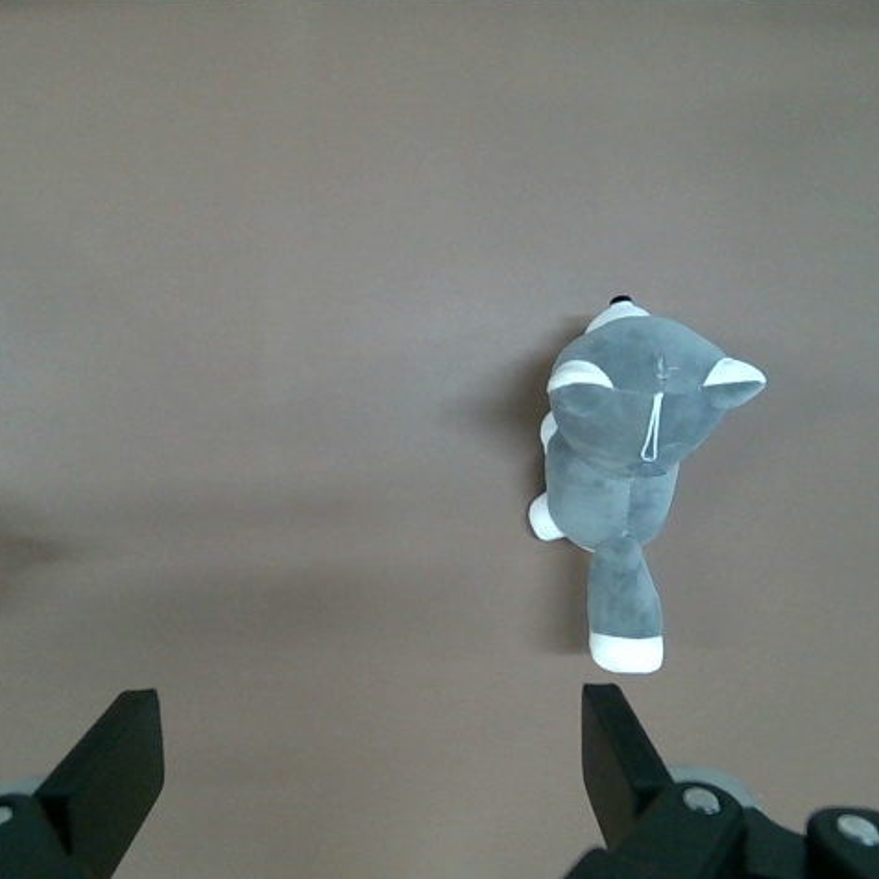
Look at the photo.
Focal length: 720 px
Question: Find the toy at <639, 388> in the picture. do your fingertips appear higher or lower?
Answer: The fingertips are lower in the picture.

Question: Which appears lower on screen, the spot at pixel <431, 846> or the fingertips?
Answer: The spot at pixel <431, 846> is lower in the picture.

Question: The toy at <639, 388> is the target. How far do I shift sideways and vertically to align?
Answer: Shift 15.4 cm to the right and 5.7 cm up.

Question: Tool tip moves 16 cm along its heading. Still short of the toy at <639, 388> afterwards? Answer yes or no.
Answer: yes

